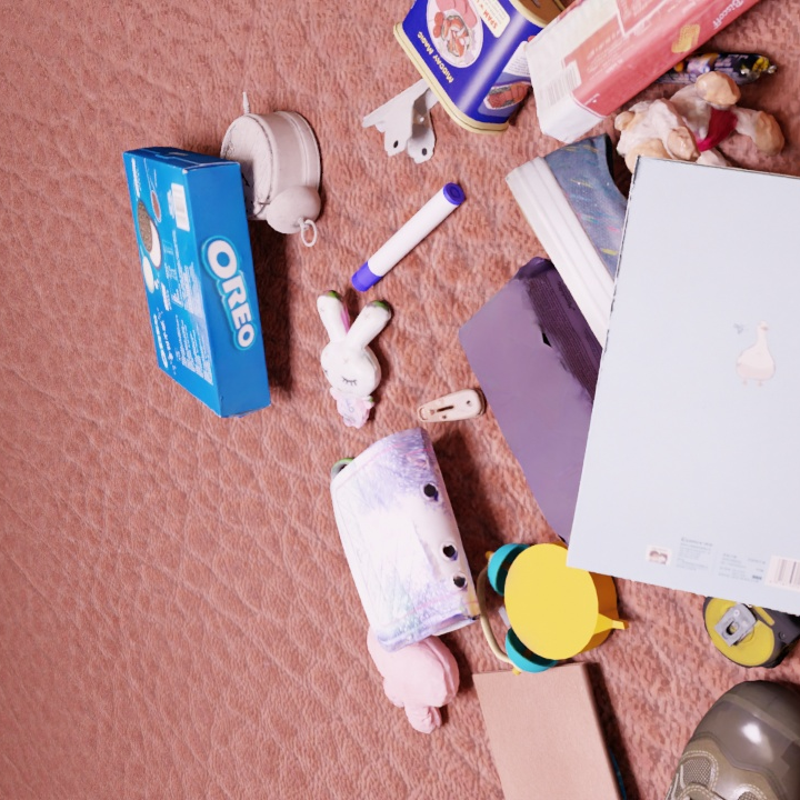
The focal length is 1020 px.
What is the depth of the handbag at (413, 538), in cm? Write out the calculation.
Endpoints: (371, 444), (434, 636)
Actual size ≈ 16.5 cm
Size in the image = √((434 − 371)² + (636 − 444)²) = 202 px
Depth = focal length × actual size ÷ size in the image = 1020 × 16.5 ÷ 202 = 83.3 cm
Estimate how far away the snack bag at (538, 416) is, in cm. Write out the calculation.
Endpoints: (463, 324), (569, 537)
Actual size ≈ 16.7 cm
Size in the image = √((569 − 463)² + (537 − 324)²) = 238 px
Depth = focal length × actual size ÷ size in the image = 1020 × 16.7 ÷ 238 = 71.6 cm
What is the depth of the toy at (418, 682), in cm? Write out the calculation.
Endpoints: (368, 631), (431, 732)
Actual size ≈ 10.5 cm
Size in the image = √((431 − 368)² + (732 − 631)²) = 119 px
Depth = focal length × actual size ÷ size in the image = 1020 × 10.5 ÷ 119 = 90.0 cm
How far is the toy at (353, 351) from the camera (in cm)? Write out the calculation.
Endpoints: (376, 300), (354, 428)
Actual size ≈ 11.5 cm
Size in the image = √((376 − 354)² + (428 − 300)²) = 130 px
Depth = focal length × actual size ÷ size in the image = 1020 × 11.5 ÷ 130 = 90.2 cm
